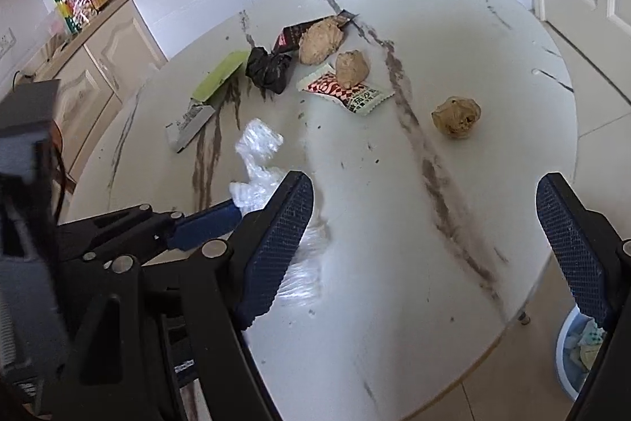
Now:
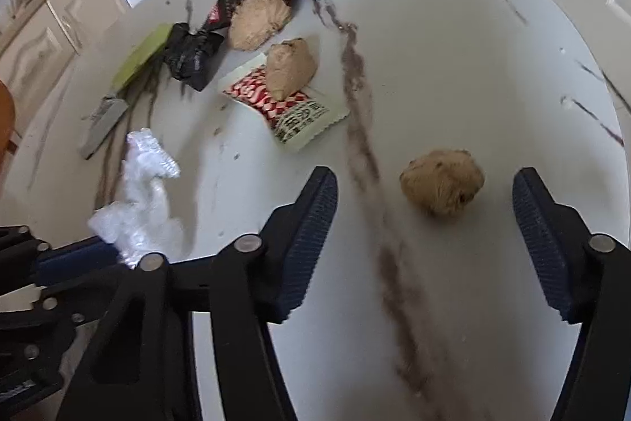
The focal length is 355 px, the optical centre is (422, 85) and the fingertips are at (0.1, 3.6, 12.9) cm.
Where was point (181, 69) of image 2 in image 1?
[265, 78]
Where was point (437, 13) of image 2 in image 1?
[448, 28]
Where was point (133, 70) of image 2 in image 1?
[219, 84]
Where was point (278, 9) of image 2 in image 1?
[335, 33]
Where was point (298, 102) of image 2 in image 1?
[360, 89]
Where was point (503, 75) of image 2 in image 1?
[494, 61]
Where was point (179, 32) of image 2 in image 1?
[259, 52]
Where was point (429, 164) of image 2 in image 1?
[447, 103]
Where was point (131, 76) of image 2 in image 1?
[217, 88]
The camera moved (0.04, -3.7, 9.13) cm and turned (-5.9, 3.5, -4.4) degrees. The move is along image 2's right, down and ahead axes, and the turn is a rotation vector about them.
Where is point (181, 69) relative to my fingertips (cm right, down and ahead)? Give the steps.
Same point in image 1: (265, 78)
Lens distortion: too large to triangulate
Depth ≈ 18.9 cm
Right of the camera ≈ -15.5 cm
Down from the camera ≈ -1.0 cm
Offset = (right, down, depth) − fingertips = (-15.5, -1.0, 18.9) − (0.1, 3.6, 12.9) = (-15.6, -4.6, 6.0) cm
Between the fingers? no
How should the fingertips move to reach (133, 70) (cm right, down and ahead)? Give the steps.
Same point in image 1: (219, 84)
Lens distortion: too large to triangulate
Depth ≈ 20.9 cm
Right of the camera ≈ -22.7 cm
Down from the camera ≈ -1.2 cm
Offset = (right, down, depth) − fingertips = (-22.7, -1.2, 20.9) − (0.1, 3.6, 12.9) = (-22.8, -4.8, 8.0) cm
Between the fingers? no
